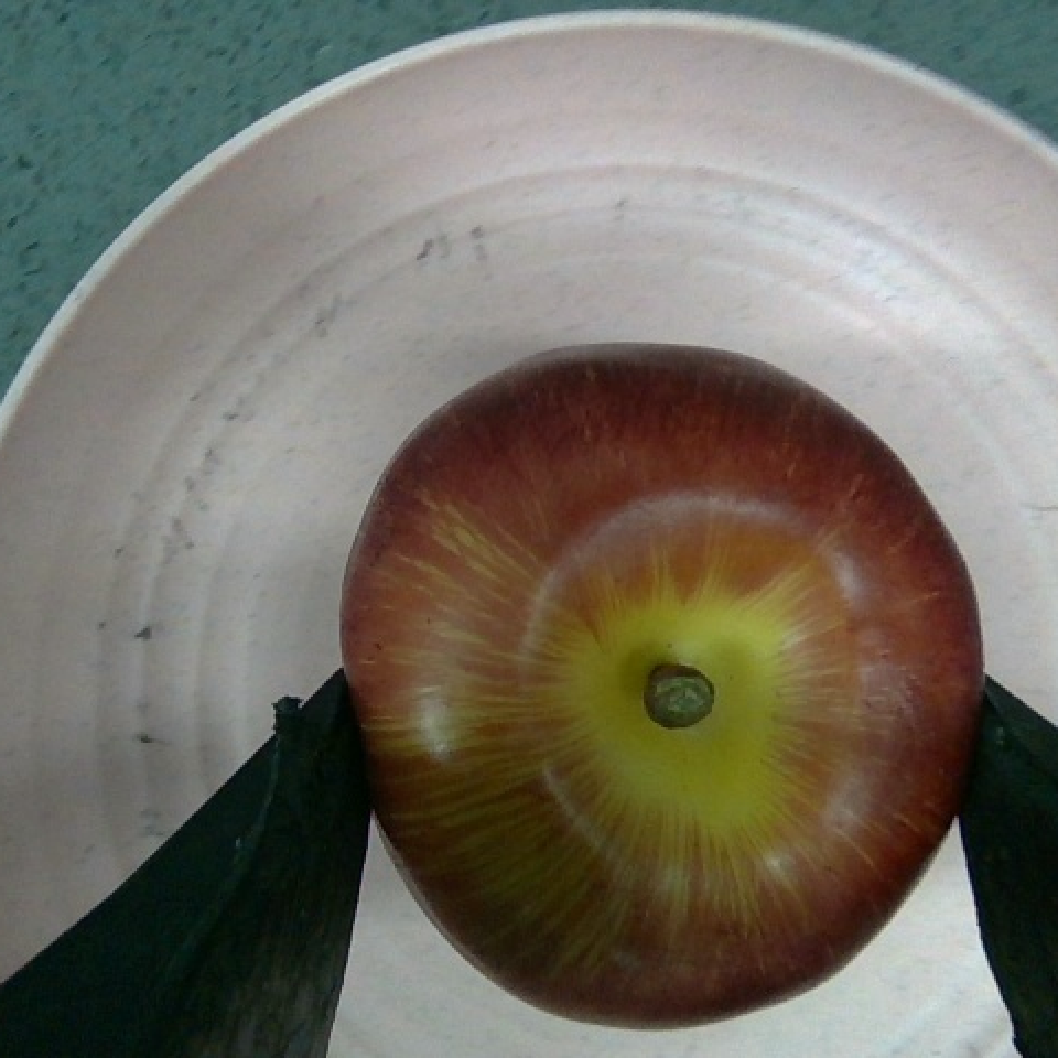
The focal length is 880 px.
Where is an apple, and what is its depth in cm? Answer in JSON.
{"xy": [662, 640], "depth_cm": 8.9}
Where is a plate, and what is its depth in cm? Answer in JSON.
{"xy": [505, 192], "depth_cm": 15.4}
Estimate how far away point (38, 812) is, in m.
0.134
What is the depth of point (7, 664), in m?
0.132
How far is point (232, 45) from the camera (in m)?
0.173
